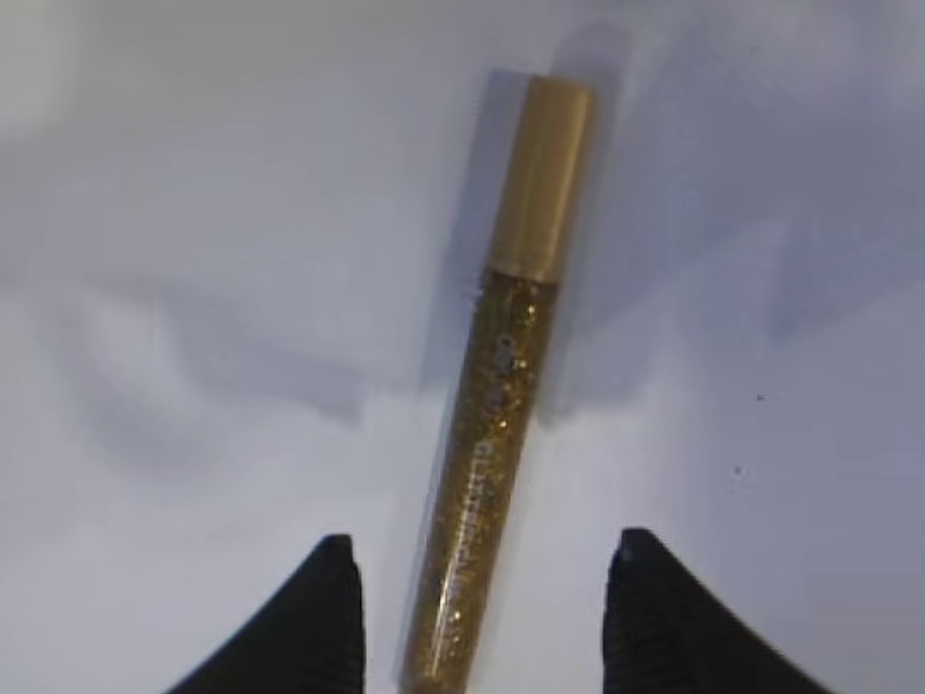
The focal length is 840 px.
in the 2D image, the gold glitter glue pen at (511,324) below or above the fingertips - Above.
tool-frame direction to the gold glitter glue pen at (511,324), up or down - Up.
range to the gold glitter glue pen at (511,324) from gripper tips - 0.04m.
